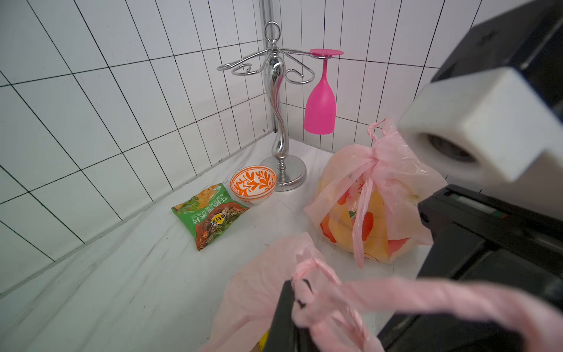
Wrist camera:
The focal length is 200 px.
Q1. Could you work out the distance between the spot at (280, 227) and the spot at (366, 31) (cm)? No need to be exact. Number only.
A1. 50

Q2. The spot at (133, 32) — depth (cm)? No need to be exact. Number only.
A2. 41

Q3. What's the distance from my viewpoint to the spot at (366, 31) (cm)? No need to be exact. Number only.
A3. 50

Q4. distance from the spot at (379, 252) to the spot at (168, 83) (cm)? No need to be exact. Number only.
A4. 59

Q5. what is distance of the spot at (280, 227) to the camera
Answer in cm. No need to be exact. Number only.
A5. 45

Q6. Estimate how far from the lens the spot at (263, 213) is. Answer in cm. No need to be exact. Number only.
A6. 48

